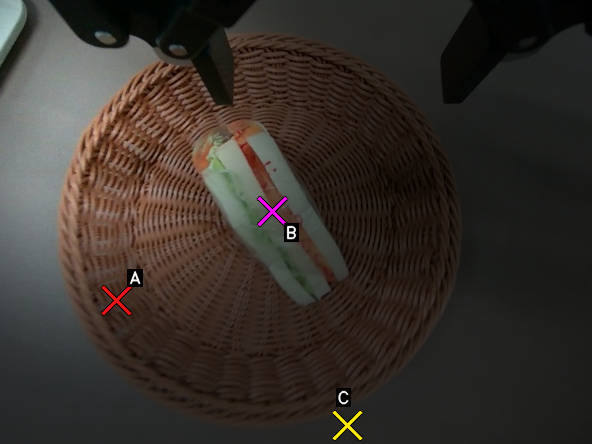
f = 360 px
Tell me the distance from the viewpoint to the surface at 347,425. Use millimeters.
That's 279 millimetres.
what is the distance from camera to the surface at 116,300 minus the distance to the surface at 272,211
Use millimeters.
44 millimetres more distance.
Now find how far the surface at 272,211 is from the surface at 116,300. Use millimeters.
139 millimetres or so.
